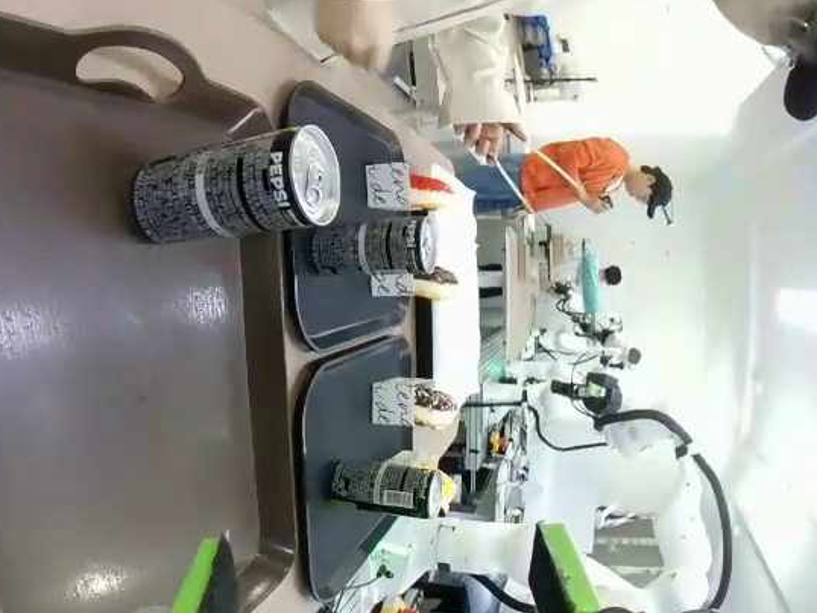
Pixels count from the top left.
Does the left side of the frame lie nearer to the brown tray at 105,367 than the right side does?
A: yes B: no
A
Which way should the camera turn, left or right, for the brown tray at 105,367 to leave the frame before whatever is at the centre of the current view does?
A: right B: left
A
